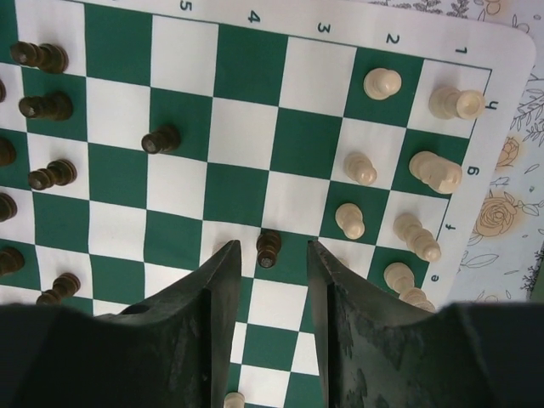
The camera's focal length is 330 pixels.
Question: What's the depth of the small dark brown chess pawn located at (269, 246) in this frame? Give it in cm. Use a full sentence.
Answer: The z-distance from the camera to the small dark brown chess pawn located at (269, 246) is 19.6 centimeters.

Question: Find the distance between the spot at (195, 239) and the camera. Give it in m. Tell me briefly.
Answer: The depth of the spot at (195, 239) is 0.216 meters.

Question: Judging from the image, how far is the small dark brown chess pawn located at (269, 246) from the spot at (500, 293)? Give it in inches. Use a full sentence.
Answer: The distance from the small dark brown chess pawn located at (269, 246) to the spot at (500, 293) is 6.3 inches.

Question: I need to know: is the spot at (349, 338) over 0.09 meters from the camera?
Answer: No.

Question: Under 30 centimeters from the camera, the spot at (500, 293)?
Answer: Yes.

